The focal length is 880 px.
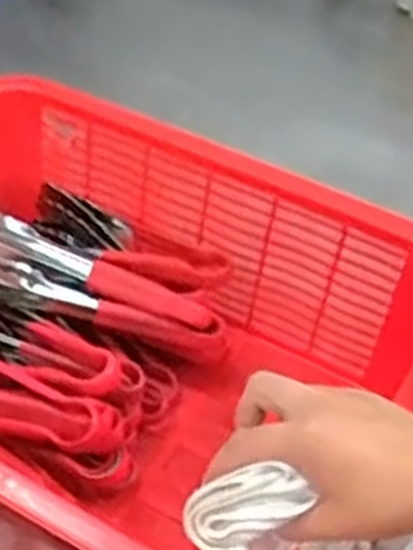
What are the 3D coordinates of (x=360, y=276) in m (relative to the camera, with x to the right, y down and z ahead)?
(0.128, 0.003, 0.746)

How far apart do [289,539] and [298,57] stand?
2.576 ft

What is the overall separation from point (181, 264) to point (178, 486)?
0.622ft

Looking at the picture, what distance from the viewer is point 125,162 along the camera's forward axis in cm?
79.7

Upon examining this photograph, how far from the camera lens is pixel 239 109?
1143 mm

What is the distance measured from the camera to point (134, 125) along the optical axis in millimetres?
777

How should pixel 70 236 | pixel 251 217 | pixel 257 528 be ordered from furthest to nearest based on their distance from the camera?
pixel 70 236
pixel 251 217
pixel 257 528

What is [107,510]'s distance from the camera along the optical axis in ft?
2.319

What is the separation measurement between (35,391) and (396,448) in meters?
0.302

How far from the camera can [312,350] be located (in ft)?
2.642

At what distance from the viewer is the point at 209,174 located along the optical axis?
0.762m

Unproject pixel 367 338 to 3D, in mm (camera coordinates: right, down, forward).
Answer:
(140, 57, 778)

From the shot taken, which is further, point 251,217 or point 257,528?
point 251,217

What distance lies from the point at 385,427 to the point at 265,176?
0.997 feet

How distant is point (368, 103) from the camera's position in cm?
111.3

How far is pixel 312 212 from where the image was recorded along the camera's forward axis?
2.398ft

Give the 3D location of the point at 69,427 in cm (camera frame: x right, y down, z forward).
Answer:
(-10.5, 11.7, 66.0)

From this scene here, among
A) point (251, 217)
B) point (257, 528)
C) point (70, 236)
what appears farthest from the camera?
point (70, 236)

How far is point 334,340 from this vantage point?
2.598 feet

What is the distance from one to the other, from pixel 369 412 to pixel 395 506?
5.3 centimetres

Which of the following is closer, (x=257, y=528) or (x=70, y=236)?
(x=257, y=528)

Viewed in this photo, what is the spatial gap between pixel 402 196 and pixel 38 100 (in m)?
0.447
